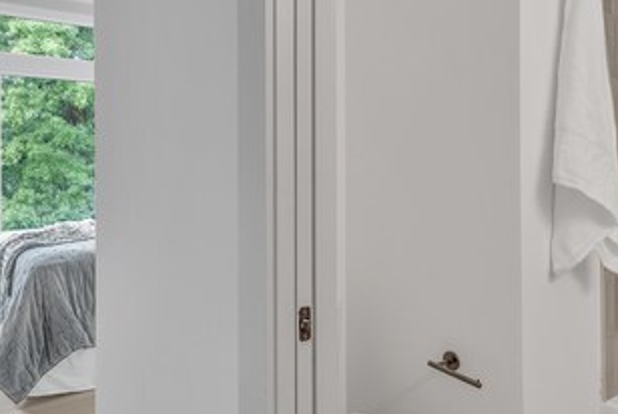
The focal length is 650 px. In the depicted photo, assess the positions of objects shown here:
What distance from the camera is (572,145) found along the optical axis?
1.75 metres

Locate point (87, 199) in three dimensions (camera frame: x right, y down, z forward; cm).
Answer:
(-178, -6, 517)

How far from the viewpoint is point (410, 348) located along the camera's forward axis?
6.85 feet

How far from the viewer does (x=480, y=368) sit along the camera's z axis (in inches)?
73.9

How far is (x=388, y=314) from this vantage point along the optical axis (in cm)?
215

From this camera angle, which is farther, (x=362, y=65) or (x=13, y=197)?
(x=13, y=197)

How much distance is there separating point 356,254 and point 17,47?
11.7ft

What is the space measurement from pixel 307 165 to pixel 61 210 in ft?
14.5

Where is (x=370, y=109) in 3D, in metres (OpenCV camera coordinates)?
(0.20, -0.32, 2.12)

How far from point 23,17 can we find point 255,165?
4273mm

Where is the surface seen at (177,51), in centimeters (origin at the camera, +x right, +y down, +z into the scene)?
(-26, -31, 128)

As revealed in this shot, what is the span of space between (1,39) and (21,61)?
0.67 feet

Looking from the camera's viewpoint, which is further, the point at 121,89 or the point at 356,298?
the point at 356,298

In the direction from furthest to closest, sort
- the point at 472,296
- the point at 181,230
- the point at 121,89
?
the point at 472,296
the point at 121,89
the point at 181,230

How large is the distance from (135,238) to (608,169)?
126 centimetres

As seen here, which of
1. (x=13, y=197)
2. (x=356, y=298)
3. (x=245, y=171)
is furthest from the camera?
(x=13, y=197)

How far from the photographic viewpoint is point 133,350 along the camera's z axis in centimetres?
155

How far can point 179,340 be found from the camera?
133 cm

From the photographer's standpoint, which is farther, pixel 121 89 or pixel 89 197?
pixel 89 197

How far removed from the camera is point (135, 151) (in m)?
1.49

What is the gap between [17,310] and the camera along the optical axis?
3059 mm

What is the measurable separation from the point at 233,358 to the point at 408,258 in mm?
1029

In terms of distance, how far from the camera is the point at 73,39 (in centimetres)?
492
